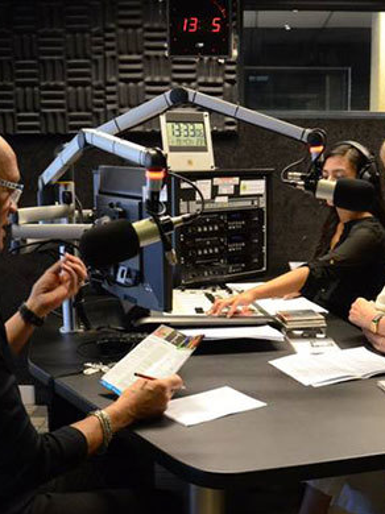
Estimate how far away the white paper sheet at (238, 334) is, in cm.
230.7
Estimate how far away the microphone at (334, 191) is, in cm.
218.6
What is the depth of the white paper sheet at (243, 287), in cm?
300.8
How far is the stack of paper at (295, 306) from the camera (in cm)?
279.3
